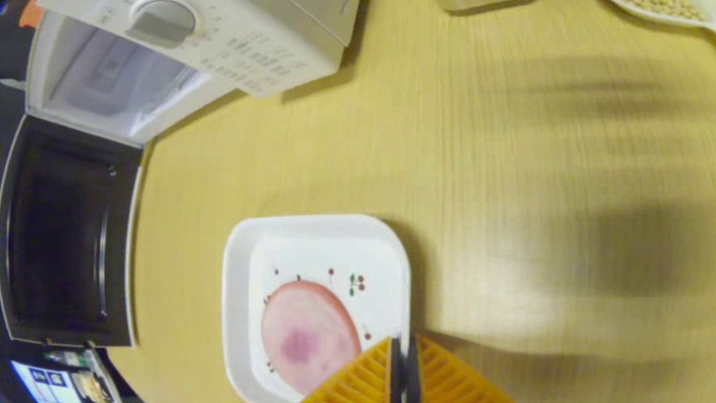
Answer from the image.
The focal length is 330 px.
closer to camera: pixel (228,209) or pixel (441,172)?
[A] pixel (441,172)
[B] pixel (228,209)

[A]

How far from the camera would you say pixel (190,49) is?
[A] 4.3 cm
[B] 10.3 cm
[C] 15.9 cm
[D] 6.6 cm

[C]

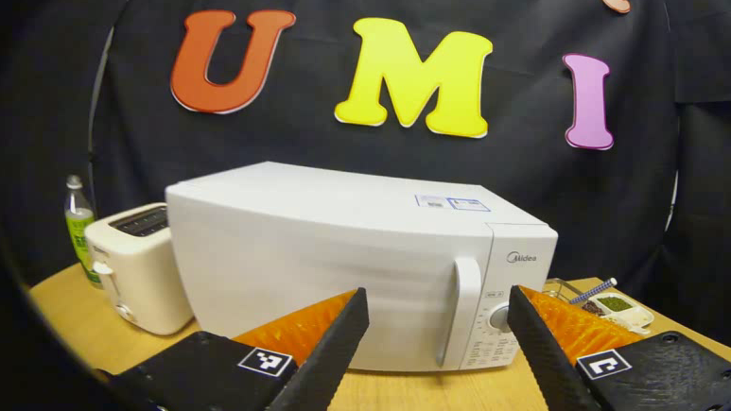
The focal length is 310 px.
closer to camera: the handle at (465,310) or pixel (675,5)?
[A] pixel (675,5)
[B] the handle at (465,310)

[B]

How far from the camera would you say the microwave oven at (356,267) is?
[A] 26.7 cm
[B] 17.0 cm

[A]

